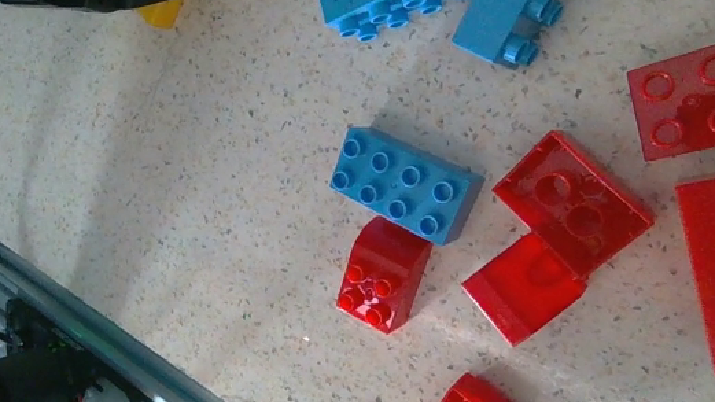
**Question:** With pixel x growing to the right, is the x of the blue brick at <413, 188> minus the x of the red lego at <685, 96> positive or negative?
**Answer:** Negative.

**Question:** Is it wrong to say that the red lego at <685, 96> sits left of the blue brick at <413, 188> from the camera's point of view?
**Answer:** Yes.

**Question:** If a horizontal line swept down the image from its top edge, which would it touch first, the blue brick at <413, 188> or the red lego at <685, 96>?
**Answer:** The red lego.

